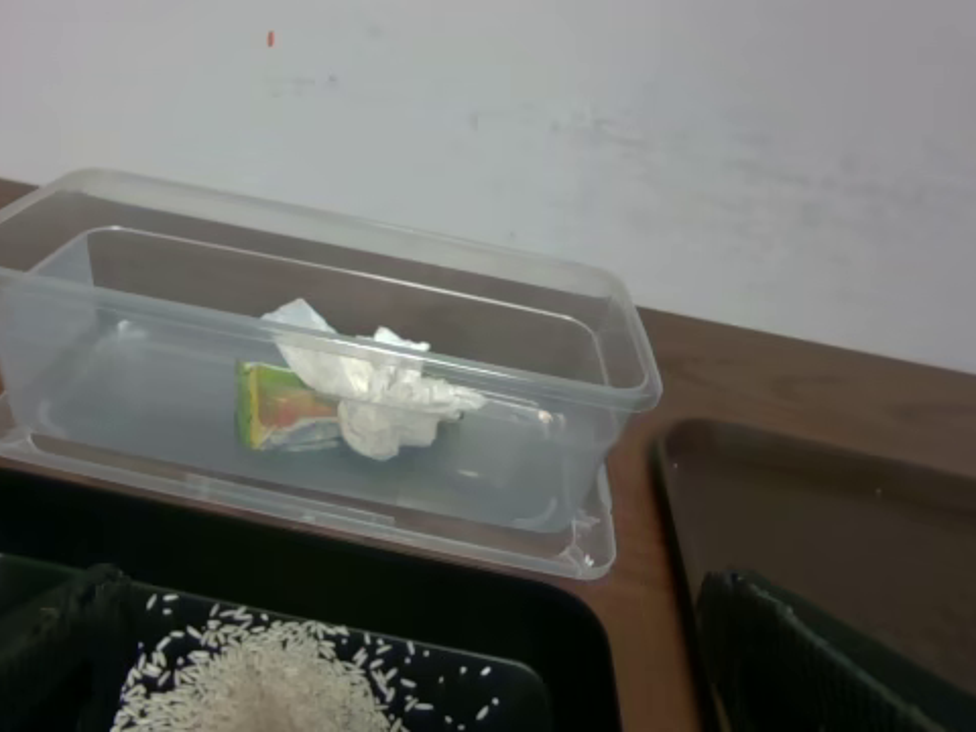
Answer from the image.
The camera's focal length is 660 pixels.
gripper pushed 30 centimetres where it points... still short of the tissue?
A) No
B) Yes
A

I need to line up with the tissue. How far sideways?
0.9 centimetres to the left

